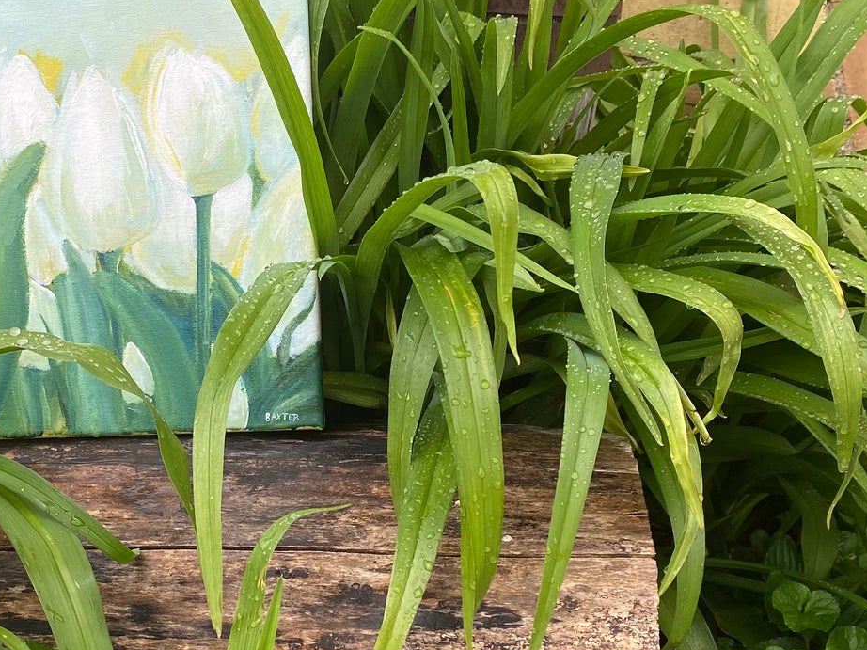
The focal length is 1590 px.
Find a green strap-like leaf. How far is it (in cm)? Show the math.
Position in the image: (466, 416)
Edge pixels: (441, 248), (470, 647)
Size in pixels = √((470 − 441)² + (647 − 248)²) = 400 px
True size ≈ 17.6 cm
Depth = focal length × true size ÷ size in pixels = 1590 × 17.6 ÷ 400 = 70.0 cm
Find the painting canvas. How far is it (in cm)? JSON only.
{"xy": [66, 152], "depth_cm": 83.1}
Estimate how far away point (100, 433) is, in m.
0.860
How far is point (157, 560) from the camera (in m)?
0.799
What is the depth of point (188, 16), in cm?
80.7
